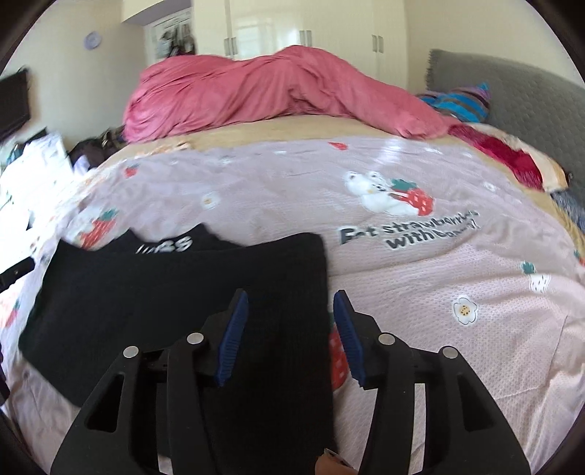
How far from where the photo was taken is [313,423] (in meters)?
0.104

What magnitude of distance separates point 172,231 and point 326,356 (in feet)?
0.857

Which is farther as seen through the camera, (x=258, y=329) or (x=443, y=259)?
(x=443, y=259)

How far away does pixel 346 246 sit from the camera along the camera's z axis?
24.7 centimetres

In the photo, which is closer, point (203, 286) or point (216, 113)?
point (203, 286)

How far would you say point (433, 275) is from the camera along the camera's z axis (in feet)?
0.668

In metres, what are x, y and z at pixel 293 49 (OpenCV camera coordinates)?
(0.018, -1.044, 0.898)

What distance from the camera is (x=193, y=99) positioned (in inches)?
31.48

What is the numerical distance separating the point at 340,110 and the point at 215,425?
112.2 cm

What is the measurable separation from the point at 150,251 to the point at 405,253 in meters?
0.315

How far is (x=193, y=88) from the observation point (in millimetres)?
790

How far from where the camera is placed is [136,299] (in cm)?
19.3

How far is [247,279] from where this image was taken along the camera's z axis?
0.670 ft

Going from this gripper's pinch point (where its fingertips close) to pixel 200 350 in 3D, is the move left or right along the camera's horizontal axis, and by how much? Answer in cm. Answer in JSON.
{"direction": "left", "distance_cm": 3.3}

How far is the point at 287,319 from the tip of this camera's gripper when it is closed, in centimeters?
4.3

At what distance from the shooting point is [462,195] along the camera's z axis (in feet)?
1.077

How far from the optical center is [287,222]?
28.7 cm

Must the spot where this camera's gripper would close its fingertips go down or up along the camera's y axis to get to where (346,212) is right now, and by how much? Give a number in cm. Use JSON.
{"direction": "up", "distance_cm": 7.3}

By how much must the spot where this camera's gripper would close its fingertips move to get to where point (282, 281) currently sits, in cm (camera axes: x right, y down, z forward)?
(-0.9, -0.1, 6.6)

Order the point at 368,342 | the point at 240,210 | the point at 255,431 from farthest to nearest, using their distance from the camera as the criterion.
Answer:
the point at 240,210 > the point at 255,431 > the point at 368,342

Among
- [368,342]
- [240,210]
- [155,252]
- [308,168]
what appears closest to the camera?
[368,342]

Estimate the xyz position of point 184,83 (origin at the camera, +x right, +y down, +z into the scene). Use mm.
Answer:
(-521, -772, 812)

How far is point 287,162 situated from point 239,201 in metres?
0.163

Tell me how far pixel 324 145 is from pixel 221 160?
0.250 meters

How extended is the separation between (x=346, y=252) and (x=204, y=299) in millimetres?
154

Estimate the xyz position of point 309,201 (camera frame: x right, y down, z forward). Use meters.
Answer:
(0.027, -0.056, 0.321)
